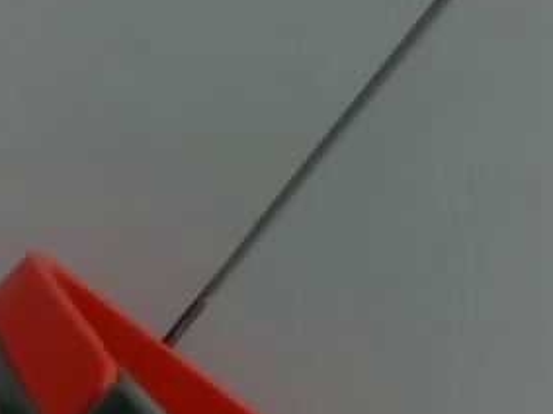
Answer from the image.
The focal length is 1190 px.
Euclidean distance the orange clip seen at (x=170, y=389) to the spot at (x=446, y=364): 16 cm.
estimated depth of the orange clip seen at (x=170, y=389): 47 cm.
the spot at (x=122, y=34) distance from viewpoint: 45 cm.
